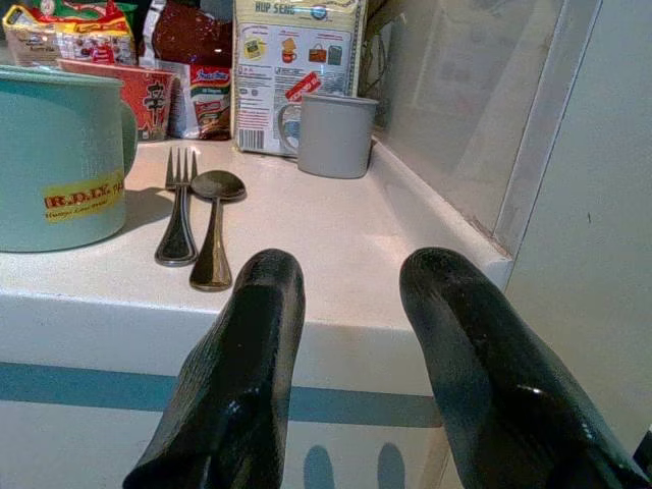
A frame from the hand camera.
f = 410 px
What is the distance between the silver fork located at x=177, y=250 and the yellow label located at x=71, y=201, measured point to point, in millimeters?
Around 54 mm.
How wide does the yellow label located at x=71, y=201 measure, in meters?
Around 0.017 m.
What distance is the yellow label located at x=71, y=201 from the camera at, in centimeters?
Around 19.9 cm.
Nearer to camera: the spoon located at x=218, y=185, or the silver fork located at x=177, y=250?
The silver fork.
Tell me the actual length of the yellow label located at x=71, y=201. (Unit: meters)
Around 0.041 m.
